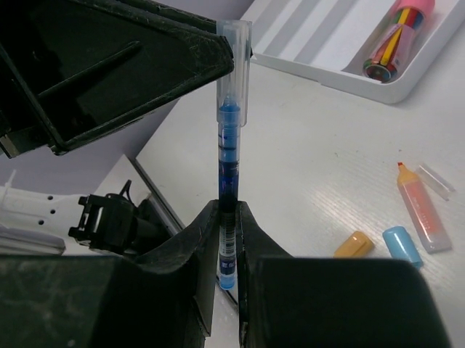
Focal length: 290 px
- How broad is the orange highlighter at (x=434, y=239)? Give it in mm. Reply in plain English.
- To fit around the orange highlighter at (x=434, y=239), the fingers should spread 25mm.
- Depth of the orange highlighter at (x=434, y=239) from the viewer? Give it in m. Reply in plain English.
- The orange highlighter at (x=434, y=239) appears at a camera distance of 0.281m.
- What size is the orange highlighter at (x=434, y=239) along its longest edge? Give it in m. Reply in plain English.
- Measured end to end, the orange highlighter at (x=434, y=239) is approximately 0.103m.
